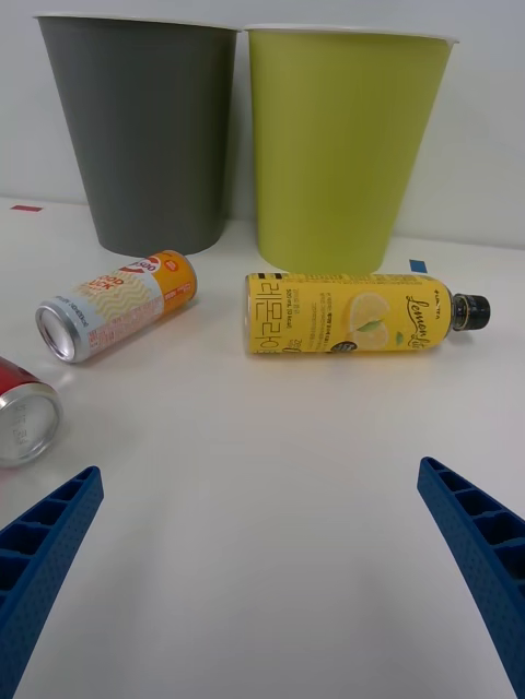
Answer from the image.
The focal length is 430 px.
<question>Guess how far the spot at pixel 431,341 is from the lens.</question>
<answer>It's roughly 34.9 cm from the lens.</answer>
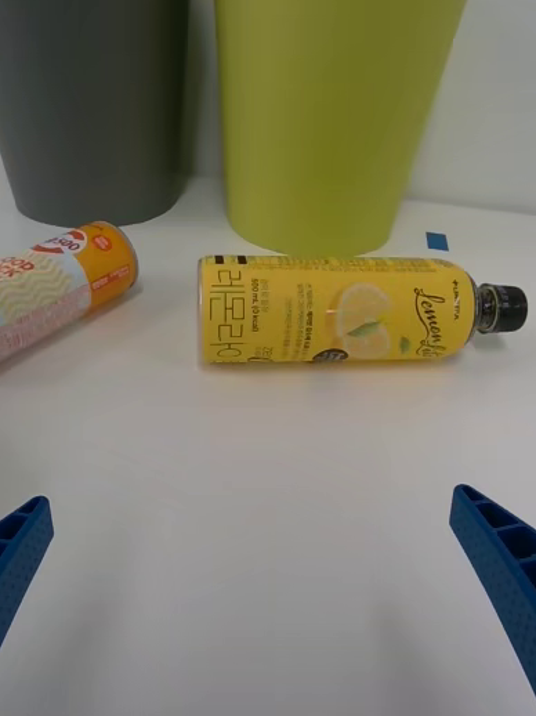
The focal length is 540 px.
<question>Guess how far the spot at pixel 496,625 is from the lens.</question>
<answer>It's roughly 21.8 cm from the lens.</answer>
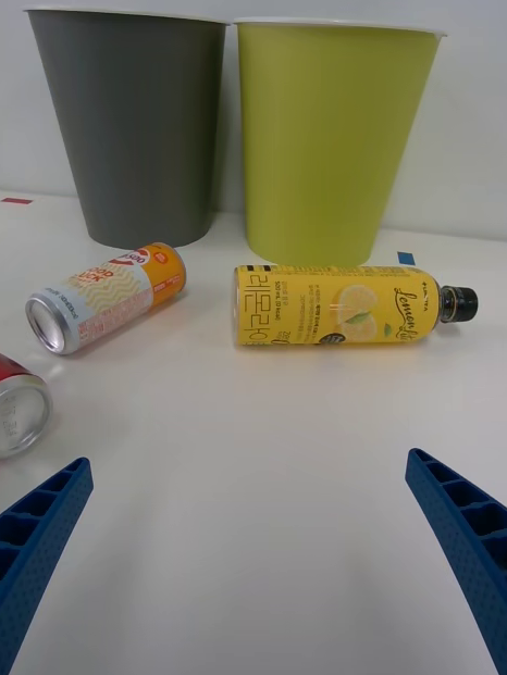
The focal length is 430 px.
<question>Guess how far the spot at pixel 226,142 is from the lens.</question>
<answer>It's roughly 56.8 cm from the lens.</answer>
